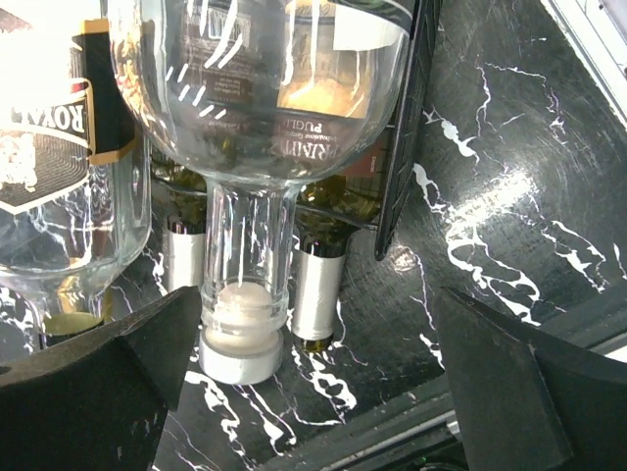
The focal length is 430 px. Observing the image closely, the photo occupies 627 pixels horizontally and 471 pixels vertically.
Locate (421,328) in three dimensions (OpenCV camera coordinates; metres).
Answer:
(0.082, 0.070, 0.319)

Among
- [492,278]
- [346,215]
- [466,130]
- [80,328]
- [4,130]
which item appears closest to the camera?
[4,130]

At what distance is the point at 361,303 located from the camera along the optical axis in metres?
0.325

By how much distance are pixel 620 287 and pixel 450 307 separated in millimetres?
224

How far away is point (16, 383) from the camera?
6.6cm

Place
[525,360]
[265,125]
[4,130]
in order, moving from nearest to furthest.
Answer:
[525,360] → [265,125] → [4,130]

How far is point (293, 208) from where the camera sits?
0.156 metres

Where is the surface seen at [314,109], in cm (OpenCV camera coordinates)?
(0.0, -3.6, 12.1)

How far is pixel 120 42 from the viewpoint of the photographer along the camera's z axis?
123 mm

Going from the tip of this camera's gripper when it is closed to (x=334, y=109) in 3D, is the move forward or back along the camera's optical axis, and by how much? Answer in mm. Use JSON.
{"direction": "back", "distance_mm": 27}

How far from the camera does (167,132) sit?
12.8 centimetres

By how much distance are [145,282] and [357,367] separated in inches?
7.65

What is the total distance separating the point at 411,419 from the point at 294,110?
0.996ft

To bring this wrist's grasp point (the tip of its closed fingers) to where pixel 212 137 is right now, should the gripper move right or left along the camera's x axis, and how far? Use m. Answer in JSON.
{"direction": "left", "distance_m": 0.030}

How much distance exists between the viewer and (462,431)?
0.387 feet

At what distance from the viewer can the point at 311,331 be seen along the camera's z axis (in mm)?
270

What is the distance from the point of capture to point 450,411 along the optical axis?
0.335 meters

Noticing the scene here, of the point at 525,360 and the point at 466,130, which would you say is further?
the point at 466,130

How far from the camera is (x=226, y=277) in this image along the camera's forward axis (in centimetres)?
15.7

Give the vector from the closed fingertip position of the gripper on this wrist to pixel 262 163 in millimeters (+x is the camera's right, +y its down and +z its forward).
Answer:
(-16, -42, -19)

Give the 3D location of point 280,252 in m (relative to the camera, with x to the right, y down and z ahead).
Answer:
(-0.012, 0.006, 0.156)

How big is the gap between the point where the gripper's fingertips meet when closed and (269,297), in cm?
1.9

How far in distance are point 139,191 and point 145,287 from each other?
0.697 feet

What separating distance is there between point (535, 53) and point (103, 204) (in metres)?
0.252

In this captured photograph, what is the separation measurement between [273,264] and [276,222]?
0.053 ft

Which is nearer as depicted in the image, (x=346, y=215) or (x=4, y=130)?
(x=4, y=130)

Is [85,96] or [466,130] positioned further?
[466,130]
